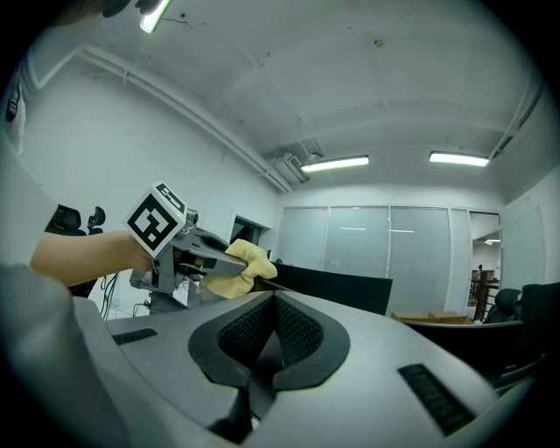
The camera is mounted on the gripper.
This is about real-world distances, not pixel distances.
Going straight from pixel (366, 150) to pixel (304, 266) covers 287 centimeters.
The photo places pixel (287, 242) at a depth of 304 centimeters.
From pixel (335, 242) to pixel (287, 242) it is 109 centimeters.
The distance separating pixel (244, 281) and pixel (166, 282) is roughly 12 centimeters.
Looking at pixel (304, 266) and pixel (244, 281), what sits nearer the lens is pixel (244, 281).
